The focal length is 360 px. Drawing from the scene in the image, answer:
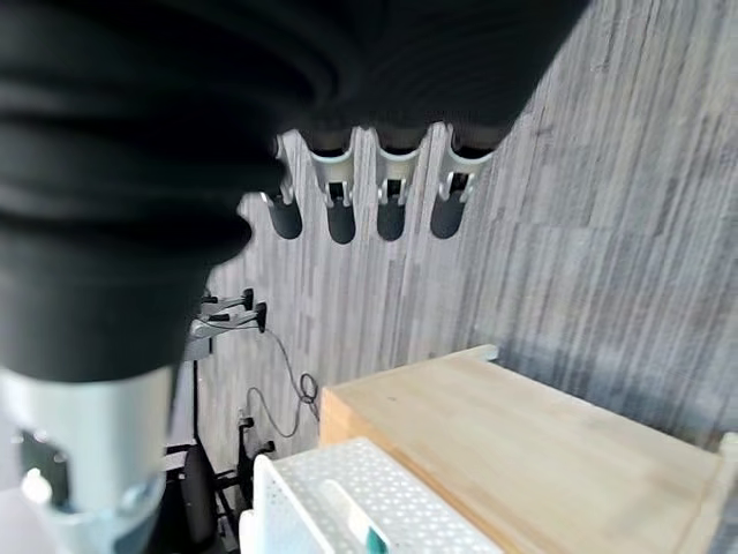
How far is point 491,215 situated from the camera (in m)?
0.746

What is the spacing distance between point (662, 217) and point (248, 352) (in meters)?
1.679

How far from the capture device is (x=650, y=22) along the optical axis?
1.715 ft

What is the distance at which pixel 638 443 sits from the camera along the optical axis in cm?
44.9

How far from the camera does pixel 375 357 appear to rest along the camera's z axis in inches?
42.55

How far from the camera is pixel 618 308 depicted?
593 millimetres

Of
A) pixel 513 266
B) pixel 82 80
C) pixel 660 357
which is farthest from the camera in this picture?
pixel 513 266

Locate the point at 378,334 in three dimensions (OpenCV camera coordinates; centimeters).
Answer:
(7.9, 11.5, 106.0)

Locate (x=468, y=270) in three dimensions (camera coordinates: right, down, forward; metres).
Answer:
(0.258, -0.053, 0.801)

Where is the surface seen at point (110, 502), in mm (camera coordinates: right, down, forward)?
(-45, 39, 68)

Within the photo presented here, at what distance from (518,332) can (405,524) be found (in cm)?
54.2

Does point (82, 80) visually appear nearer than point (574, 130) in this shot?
Yes

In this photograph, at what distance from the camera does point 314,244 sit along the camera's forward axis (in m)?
1.271

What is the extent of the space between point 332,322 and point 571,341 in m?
0.740

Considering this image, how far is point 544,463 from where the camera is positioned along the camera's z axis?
38.7 centimetres

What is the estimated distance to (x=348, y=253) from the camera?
113.2 centimetres

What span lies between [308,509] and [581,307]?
1.886ft

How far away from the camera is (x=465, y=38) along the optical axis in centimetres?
6.1

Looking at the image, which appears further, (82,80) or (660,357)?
(660,357)

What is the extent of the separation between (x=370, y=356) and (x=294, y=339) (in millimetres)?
452

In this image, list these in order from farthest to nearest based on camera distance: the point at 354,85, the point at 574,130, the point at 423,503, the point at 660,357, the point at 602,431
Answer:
the point at 574,130 > the point at 660,357 > the point at 602,431 > the point at 423,503 > the point at 354,85

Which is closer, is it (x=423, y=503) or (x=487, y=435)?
(x=423, y=503)
